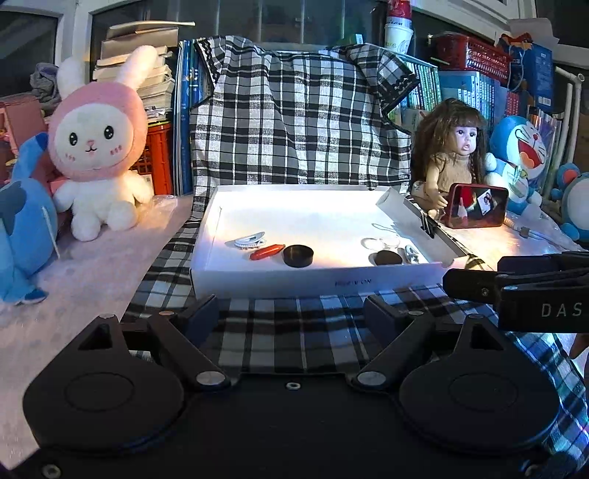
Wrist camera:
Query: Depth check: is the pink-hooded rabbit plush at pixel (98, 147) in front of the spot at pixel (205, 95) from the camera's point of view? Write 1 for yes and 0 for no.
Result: 1
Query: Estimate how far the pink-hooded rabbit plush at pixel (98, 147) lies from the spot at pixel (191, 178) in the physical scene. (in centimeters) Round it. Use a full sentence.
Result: Taking depth into account, the spot at pixel (191, 178) and the pink-hooded rabbit plush at pixel (98, 147) are 21 cm apart.
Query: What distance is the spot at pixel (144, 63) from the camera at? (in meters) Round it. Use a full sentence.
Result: Seen from the camera, the spot at pixel (144, 63) lies at a depth of 0.32 m.
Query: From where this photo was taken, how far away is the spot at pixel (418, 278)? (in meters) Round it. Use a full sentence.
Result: The camera sees the spot at pixel (418, 278) at a depth of 0.27 m.
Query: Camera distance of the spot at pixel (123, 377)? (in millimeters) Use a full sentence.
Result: The spot at pixel (123, 377) is at a depth of 52 mm.
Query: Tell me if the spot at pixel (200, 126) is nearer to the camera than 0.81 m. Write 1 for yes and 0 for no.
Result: 1
